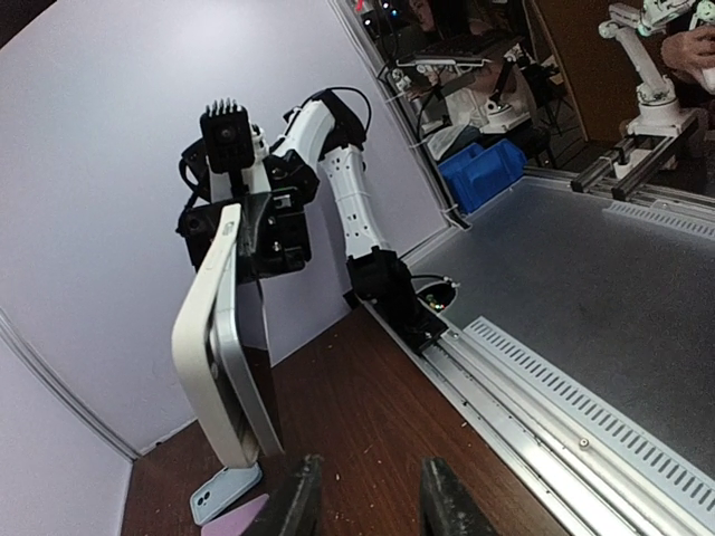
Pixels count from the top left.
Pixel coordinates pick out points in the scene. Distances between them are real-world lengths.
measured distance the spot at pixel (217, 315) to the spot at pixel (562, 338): 46.1 cm.
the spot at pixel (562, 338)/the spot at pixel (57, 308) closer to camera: The spot at pixel (562, 338).
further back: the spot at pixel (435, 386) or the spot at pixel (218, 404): The spot at pixel (435, 386).
